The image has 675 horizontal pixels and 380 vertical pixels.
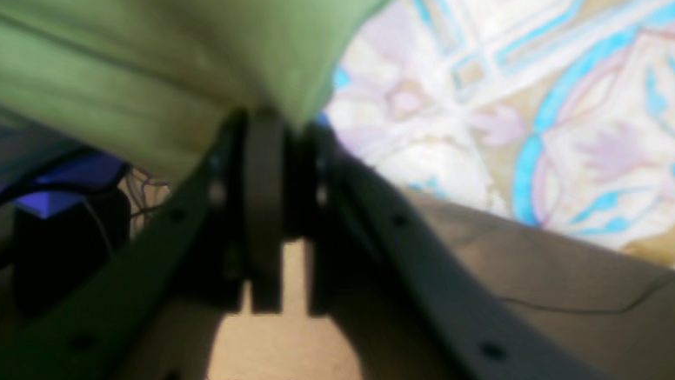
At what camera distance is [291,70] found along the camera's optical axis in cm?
10.9

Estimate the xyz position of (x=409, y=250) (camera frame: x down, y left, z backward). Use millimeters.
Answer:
(9, -11, -77)

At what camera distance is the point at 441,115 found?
136 millimetres

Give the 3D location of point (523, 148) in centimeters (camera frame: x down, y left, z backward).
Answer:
(-1.2, -5.0, -13.6)

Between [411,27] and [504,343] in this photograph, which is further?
[411,27]

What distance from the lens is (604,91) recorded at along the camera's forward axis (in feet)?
0.421

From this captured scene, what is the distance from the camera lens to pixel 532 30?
125 mm

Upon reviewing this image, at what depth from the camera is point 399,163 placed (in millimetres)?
142

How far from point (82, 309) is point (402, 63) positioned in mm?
101

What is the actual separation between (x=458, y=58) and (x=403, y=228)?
0.066 meters

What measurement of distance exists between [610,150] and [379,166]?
0.196 ft

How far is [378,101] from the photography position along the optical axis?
0.448 ft

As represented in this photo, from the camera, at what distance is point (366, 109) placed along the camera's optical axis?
0.138 m

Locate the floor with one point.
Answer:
[266,372]

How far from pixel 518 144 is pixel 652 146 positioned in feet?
0.104

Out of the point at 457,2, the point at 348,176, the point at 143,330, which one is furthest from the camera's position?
the point at 457,2

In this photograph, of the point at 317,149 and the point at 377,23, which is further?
the point at 377,23

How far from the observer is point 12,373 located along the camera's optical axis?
0.163 ft
